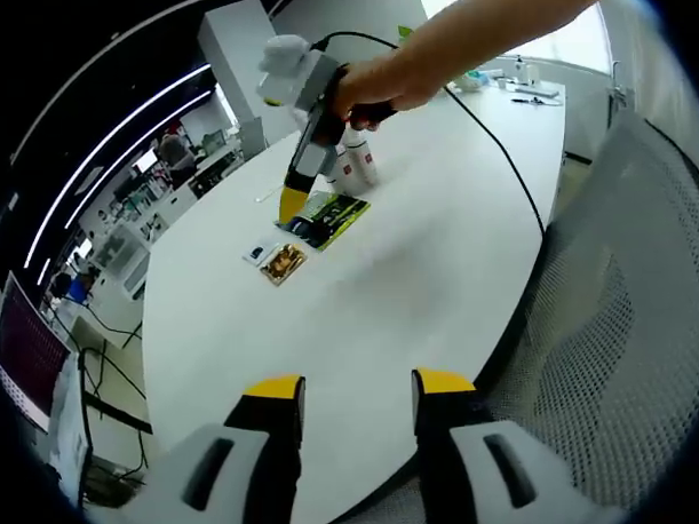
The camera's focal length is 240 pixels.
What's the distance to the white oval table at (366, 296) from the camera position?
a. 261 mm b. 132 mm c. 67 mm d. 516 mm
a.

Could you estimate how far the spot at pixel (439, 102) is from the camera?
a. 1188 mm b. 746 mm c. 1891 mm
b.

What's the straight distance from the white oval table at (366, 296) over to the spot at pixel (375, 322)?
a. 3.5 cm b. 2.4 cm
a.

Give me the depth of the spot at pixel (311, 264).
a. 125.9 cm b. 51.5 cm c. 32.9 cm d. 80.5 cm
c.

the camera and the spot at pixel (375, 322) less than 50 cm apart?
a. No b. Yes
b.

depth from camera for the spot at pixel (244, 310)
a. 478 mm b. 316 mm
b.

